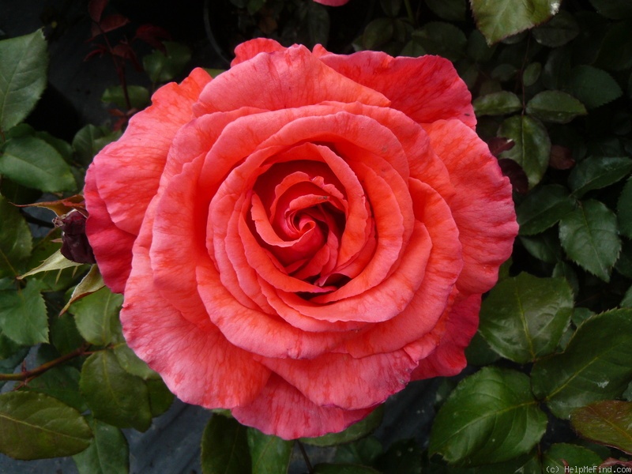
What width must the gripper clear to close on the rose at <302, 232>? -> 104 mm
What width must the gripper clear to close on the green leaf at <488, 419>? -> 29 mm
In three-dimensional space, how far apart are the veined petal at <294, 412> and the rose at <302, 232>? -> 50 mm
